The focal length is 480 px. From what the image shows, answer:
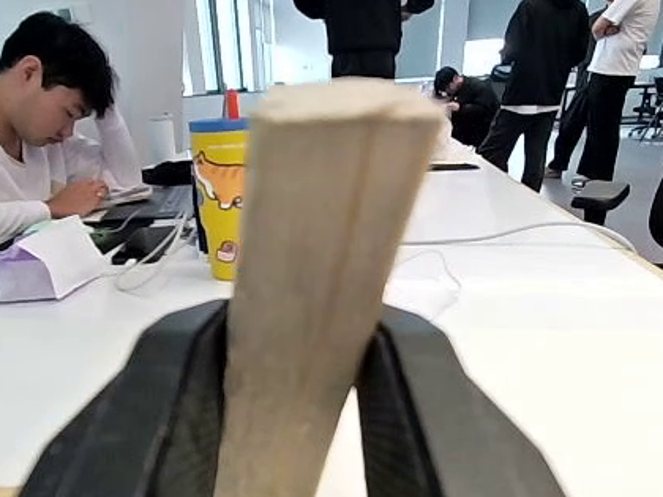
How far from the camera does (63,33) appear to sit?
0.93 m

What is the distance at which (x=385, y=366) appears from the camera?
2.78 inches

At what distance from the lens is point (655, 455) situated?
0.28m

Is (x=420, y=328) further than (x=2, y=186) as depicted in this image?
No

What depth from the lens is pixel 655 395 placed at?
33.7 cm

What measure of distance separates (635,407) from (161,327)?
346 mm

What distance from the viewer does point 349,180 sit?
2.72 inches

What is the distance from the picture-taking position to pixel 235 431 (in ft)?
0.28

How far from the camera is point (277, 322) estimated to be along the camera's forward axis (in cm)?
7.7

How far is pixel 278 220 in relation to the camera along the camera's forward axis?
7.0 centimetres

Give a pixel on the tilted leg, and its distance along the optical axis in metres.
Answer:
(310,291), 0.075 metres

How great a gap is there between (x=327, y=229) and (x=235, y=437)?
0.147ft

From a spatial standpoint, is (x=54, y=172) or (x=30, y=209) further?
(x=54, y=172)

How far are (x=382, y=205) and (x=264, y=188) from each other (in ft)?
0.06

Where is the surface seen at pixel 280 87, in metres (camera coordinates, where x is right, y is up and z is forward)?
(-0.008, 0.024, 0.073)

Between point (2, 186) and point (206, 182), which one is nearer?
point (206, 182)

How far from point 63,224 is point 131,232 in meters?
0.17

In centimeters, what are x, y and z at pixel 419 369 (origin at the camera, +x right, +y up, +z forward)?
(1.2, -1.7, 6.7)
